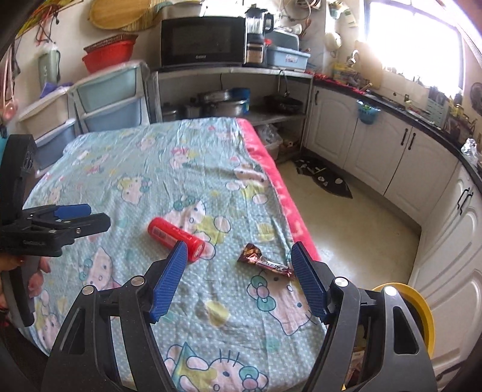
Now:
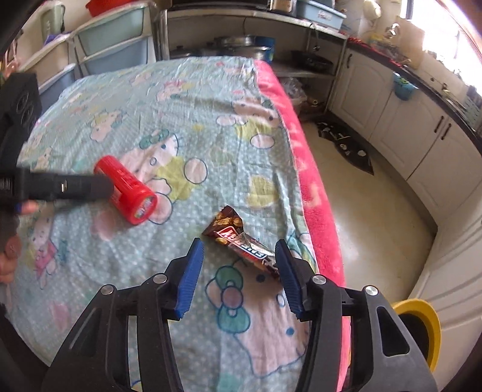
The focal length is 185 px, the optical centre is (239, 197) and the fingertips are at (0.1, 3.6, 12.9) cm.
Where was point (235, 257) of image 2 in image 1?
[260, 270]
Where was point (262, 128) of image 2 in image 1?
[258, 188]
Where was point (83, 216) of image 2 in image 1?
[144, 262]
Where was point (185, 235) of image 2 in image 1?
[227, 263]
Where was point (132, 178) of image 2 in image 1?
[185, 232]
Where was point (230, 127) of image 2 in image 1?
[237, 191]
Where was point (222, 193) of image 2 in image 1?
[243, 236]
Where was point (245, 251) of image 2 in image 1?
[265, 265]
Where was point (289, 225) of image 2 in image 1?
[286, 248]
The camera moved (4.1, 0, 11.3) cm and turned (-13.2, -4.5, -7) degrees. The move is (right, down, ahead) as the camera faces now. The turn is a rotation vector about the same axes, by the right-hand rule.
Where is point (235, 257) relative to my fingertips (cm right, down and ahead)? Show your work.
Same point in image 1: (260, 270)
Lens distortion: small
Corrected for the turn = (260, 270) rotated by (13.2, 4.5, 7) degrees = (267, 227)
Parallax in x = 267 - 235 = 32 px
Pixels from centre = 267 - 239 = 28 px
Depth = (focal length * move right - pixels from centre * move ahead) / parallax = (185 * 4.1 - 28 * 11.3) / 32 = (758.5 - 316.4) / 32 = 442.1 / 32 = 13.8 cm
Right of the camera = (x - centre x) * depth / focal length = (235 - 239) * 13.8 / 185 = -0.3 cm
Down from the camera = (y - centre y) * depth / focal length = (257 - 197) * 13.8 / 185 = 4.5 cm
Offset = (right, down, depth) - fingertips = (-0.3, 4.5, 13.8) - (0.1, 3.6, 12.9) = (-0.4, 0.9, 0.9) cm
Is that point where the fingertips would close? maybe
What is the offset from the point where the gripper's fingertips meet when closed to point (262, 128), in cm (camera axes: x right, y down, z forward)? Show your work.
Same point in image 1: (258, 188)
Lens distortion: too large to triangulate
Depth by eye ≈ 23.3 cm
Right of the camera ≈ 3.1 cm
Down from the camera ≈ -9.3 cm
Offset = (right, down, depth) - fingertips = (3.1, -9.3, 23.3) - (0.1, 3.6, 12.9) = (3.0, -12.9, 10.4) cm
Is that point where the fingertips would close? no
